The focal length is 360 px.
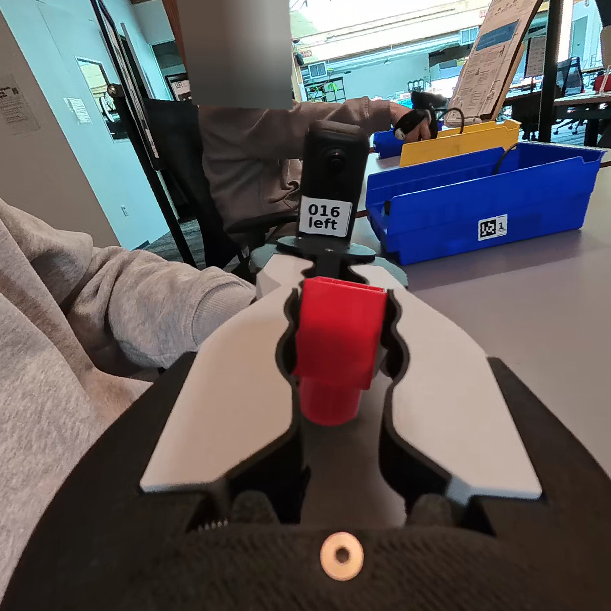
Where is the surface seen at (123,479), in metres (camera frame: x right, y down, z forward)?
(-0.032, 0.031, 0.067)

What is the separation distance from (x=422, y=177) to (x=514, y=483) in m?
0.649

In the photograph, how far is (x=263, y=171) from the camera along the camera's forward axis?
1.134m

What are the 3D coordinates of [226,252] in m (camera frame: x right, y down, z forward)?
(-0.272, -0.185, 1.304)

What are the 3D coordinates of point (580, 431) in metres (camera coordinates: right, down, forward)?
(0.179, 0.082, 0.210)

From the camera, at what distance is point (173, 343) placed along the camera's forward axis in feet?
1.120

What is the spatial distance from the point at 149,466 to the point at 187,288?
28.5 cm

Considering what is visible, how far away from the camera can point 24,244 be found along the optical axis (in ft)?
1.108

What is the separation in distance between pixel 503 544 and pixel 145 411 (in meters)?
0.073

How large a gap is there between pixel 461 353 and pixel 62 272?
385 mm

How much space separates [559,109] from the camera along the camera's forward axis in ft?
8.715

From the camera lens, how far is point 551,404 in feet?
0.768

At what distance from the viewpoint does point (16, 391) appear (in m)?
0.254

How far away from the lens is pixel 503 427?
7.1 cm

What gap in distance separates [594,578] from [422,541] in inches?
1.02

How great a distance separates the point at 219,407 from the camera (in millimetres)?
80

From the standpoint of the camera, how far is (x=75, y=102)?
3.943 m
